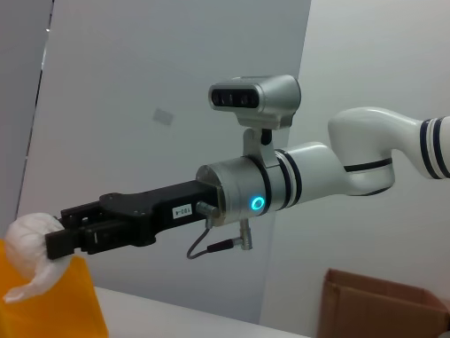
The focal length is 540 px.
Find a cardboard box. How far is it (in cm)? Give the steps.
Pixel: (360, 306)
Endpoints: (321, 303), (442, 303)
Apparent size = 442 - 321 = 121 px
True size ≈ 57.0 cm
Depth = focal length · true size / apparent size = 540 · 57.0 / 121 = 254.4 cm
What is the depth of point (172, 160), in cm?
85.5
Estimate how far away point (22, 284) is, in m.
0.48
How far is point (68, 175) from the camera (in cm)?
85.8
